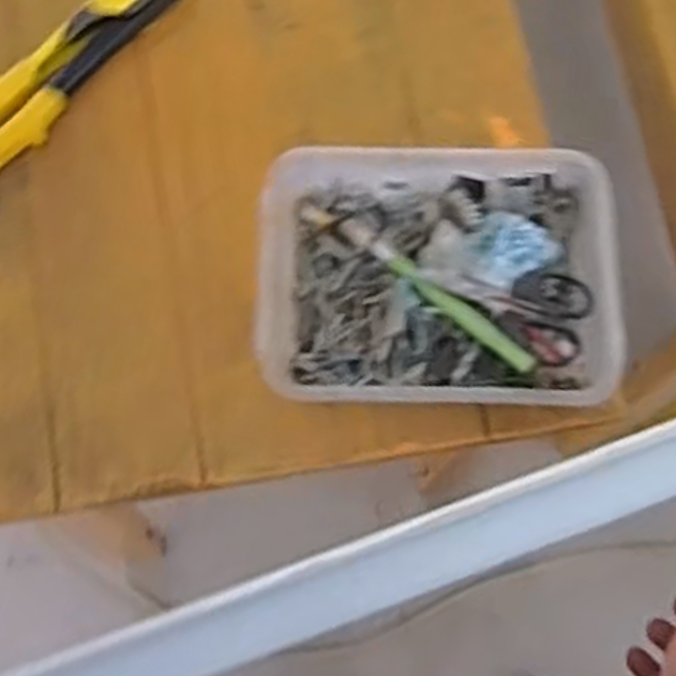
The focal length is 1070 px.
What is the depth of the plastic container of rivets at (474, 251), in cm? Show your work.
Endpoints: (257, 275), (620, 275)
Physical span ~ 24.2 cm
Span in pixels = 620 - 257 = 363 px
Depth = focal length * physical span / span in pixels = 1070 * 24.2 / 363 = 71.3 cm
